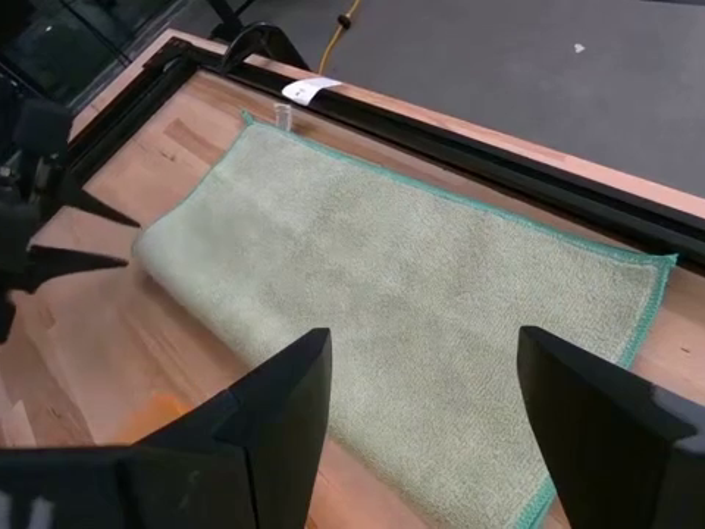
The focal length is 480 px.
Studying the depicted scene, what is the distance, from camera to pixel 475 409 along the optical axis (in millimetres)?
255

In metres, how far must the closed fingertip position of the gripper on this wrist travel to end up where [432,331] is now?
0.187

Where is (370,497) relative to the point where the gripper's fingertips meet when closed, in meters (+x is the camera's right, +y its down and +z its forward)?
(-0.007, 0.107, 0.148)

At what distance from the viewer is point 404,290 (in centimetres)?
31.6

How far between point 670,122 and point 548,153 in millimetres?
1247

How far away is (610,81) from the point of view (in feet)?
4.705

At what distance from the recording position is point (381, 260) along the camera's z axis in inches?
13.32

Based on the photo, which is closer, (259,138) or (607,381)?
(607,381)

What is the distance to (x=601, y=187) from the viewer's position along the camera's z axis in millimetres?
274

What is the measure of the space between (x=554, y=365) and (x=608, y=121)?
1531 millimetres

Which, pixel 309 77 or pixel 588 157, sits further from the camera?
pixel 588 157

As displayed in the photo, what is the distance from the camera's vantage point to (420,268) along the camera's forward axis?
32.0cm

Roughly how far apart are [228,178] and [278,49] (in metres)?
0.185

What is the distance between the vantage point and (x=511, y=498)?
22.4cm

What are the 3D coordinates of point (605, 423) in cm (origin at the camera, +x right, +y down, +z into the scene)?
(3.8, 2.4, 6.9)

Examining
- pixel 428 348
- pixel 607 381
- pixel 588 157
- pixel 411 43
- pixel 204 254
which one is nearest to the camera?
pixel 607 381

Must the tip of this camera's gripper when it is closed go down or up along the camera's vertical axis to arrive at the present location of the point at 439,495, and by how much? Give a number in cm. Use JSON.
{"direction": "down", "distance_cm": 9.9}

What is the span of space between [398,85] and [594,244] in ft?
5.793

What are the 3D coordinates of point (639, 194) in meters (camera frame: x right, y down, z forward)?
(0.165, -0.040, 0.262)

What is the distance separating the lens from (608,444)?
6.8cm

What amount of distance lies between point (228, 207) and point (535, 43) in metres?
1.625

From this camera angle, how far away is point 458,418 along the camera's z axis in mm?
256

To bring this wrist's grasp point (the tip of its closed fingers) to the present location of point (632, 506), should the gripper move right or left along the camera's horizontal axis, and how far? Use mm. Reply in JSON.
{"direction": "right", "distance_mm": 21}

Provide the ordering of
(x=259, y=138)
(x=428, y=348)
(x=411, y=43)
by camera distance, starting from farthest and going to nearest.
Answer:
(x=411, y=43), (x=259, y=138), (x=428, y=348)

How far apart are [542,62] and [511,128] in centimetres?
31.2

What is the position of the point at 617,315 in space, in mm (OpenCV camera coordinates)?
(142, 27, 245)

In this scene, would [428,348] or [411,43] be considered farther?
[411,43]
